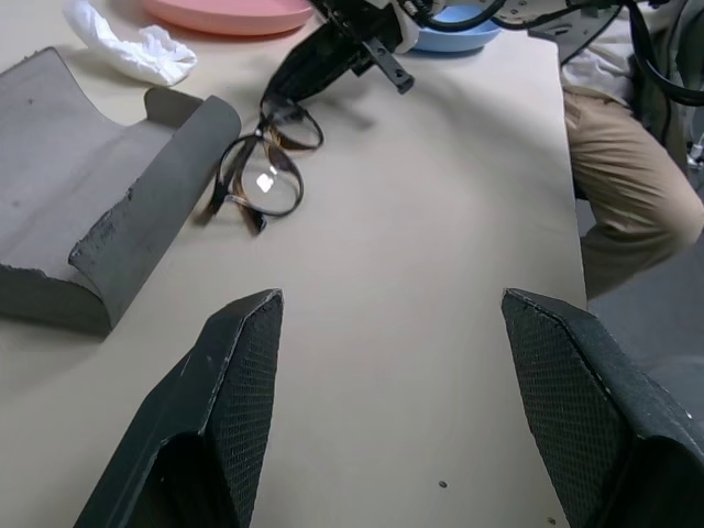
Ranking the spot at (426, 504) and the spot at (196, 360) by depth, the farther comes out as the spot at (426, 504).
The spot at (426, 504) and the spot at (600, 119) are 1.02m apart.
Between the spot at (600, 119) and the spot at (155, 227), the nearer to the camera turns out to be the spot at (155, 227).
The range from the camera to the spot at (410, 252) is 0.23m.
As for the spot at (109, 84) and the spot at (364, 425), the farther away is the spot at (109, 84).
